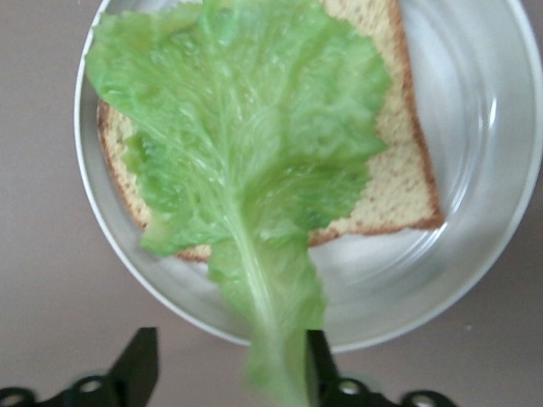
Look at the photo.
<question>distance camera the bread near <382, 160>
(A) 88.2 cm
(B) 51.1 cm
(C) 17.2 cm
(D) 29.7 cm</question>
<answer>(C) 17.2 cm</answer>
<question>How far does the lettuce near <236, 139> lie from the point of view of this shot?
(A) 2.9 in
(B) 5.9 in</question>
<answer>(B) 5.9 in</answer>
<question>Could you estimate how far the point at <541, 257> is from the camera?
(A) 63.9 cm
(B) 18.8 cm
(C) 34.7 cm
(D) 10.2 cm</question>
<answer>(B) 18.8 cm</answer>
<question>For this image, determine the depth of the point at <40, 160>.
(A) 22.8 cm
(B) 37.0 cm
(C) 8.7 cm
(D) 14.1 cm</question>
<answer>(A) 22.8 cm</answer>
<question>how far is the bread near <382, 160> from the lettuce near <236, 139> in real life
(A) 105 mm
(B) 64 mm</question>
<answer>(B) 64 mm</answer>
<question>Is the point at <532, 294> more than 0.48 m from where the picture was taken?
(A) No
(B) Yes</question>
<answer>(A) No</answer>
